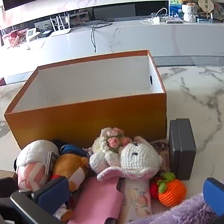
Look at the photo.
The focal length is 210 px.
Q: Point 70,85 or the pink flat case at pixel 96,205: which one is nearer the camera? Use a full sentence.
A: Depth-wise, of point 70,85 and the pink flat case at pixel 96,205, the nearer is the pink flat case at pixel 96,205.
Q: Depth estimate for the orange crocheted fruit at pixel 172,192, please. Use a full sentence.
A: The z-distance from the camera to the orange crocheted fruit at pixel 172,192 is 27.0 centimeters.
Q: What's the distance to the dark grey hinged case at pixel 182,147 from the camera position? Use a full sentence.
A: The distance between the camera and the dark grey hinged case at pixel 182,147 comes out to 28.7 centimeters.
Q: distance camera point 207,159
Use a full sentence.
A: Along the camera's viewing axis, point 207,159 is 34.7 centimeters out.
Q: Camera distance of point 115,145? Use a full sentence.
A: From the lens, point 115,145 is about 31.3 centimeters away.
